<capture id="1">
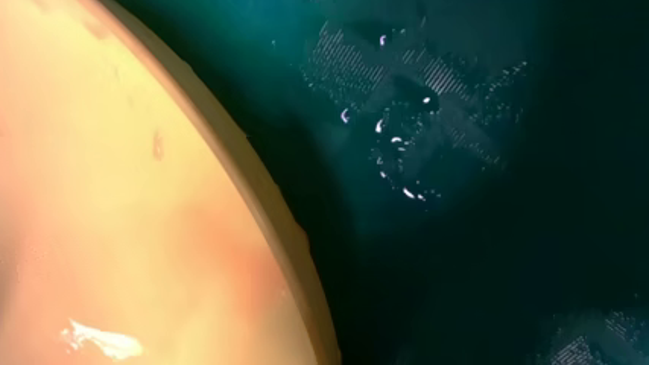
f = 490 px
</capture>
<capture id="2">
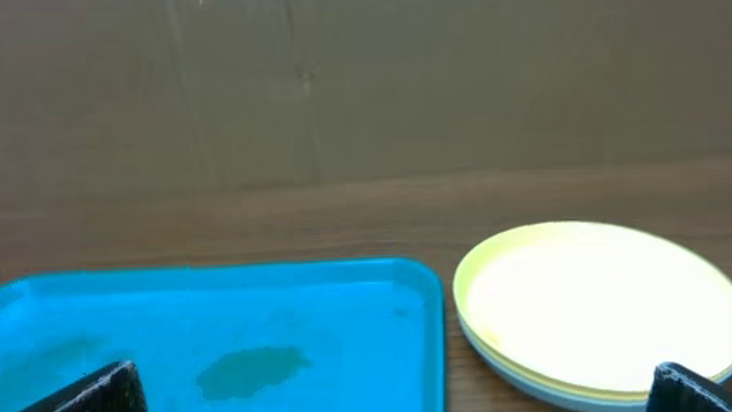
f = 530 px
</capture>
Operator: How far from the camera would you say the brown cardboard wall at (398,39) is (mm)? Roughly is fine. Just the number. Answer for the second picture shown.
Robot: 575
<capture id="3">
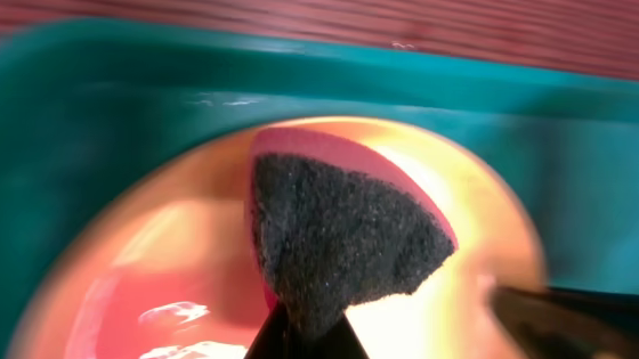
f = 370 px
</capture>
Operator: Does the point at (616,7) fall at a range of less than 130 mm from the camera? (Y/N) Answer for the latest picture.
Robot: N
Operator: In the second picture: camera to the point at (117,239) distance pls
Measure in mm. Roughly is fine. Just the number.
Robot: 596
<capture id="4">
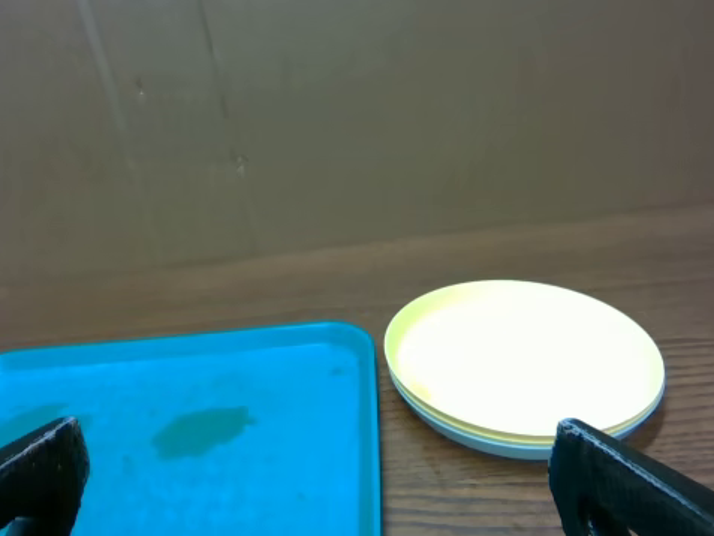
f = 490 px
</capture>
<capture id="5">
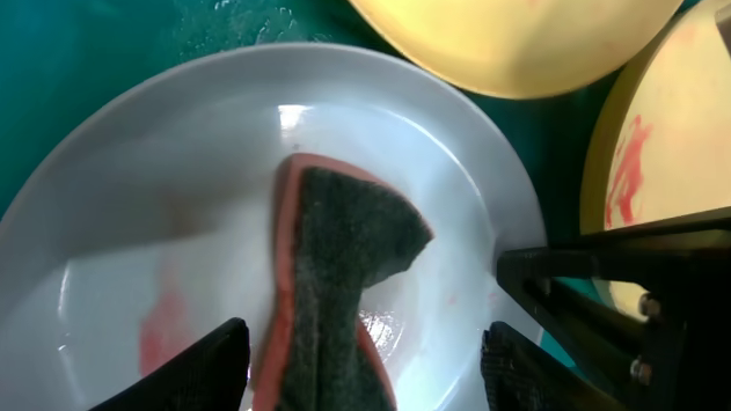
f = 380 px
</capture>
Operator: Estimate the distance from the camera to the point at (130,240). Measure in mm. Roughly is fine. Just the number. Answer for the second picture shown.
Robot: 587
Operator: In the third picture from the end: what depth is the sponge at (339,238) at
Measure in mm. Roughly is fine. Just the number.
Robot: 79
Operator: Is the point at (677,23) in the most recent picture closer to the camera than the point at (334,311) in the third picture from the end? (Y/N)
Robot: N
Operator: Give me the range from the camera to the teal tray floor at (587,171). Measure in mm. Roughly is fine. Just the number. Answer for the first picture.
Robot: 72
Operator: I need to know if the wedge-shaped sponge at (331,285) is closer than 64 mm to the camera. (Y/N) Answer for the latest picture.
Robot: N
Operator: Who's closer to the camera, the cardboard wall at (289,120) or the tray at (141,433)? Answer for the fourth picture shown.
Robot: tray
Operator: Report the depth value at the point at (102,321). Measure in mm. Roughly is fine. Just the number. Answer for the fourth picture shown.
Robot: 542
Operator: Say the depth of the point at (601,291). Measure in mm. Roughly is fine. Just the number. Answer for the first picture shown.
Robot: 77
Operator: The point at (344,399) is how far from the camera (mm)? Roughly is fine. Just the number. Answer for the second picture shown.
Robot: 334
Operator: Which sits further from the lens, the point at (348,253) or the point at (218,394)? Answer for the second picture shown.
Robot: point at (348,253)
